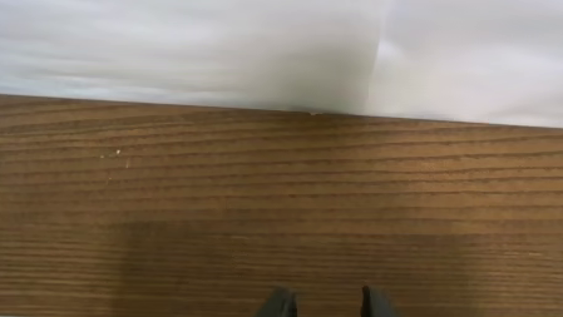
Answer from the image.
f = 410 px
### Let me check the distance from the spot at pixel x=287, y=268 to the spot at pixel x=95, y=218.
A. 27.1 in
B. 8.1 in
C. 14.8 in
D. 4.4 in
D

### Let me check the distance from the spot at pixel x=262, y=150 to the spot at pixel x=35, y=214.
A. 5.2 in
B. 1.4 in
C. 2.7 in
A

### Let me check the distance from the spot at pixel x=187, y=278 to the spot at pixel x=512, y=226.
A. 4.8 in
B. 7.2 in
B

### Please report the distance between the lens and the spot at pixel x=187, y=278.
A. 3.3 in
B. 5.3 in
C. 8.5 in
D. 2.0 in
C

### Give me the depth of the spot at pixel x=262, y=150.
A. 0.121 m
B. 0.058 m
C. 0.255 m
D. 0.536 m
C

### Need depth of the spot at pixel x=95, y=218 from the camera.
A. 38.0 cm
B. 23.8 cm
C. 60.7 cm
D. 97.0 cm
B

